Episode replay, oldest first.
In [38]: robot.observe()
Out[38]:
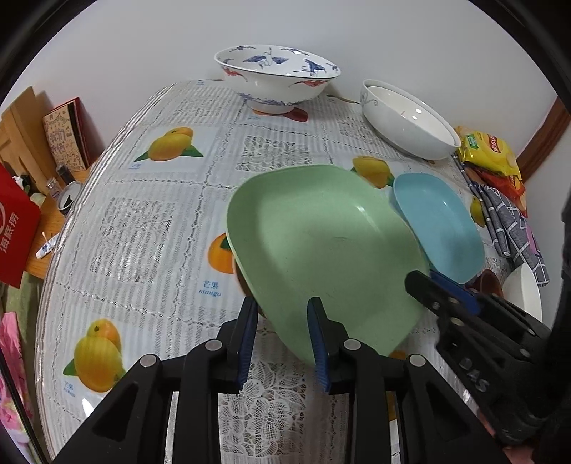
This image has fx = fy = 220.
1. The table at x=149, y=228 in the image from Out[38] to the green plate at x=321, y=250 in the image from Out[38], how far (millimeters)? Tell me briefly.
Around 149mm, point to point.
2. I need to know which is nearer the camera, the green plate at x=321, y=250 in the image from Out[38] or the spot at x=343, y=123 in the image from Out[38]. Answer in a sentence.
The green plate at x=321, y=250 in the image from Out[38] is closer to the camera.
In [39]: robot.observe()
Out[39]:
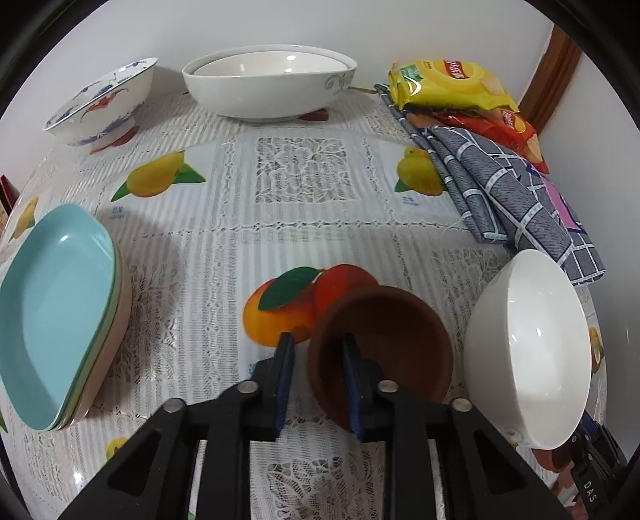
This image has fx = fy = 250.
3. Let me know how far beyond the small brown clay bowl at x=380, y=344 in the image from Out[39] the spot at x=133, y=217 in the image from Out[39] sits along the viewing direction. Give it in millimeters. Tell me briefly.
Looks like 21mm.
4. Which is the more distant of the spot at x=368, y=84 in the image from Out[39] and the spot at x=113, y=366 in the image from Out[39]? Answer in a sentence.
I think the spot at x=368, y=84 in the image from Out[39].
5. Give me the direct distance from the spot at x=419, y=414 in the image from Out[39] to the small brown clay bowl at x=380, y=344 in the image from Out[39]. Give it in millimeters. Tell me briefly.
Best guess: 68mm.
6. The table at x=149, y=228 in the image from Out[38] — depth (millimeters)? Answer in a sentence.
It's about 171mm away.
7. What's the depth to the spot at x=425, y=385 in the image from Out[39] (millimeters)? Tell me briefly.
Looks like 109mm.
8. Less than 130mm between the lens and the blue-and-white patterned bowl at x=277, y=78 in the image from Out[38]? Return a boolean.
False
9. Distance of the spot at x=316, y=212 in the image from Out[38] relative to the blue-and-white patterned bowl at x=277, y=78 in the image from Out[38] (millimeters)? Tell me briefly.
Best guess: 166mm.
